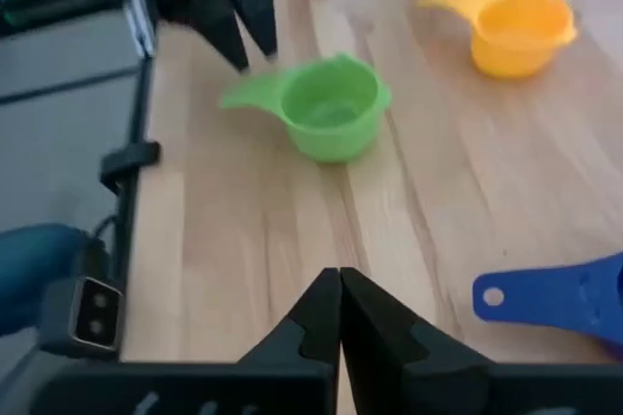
Q: Would the claim 'the green plastic measuring cup at [327, 95] sits to the left of the yellow cup at [524, 29] from the camera's view' be accurate?
A: yes
Q: Reading this image like a line of English text, which would you reach first, the green plastic measuring cup at [327, 95] or the yellow cup at [524, 29]?
A: the green plastic measuring cup
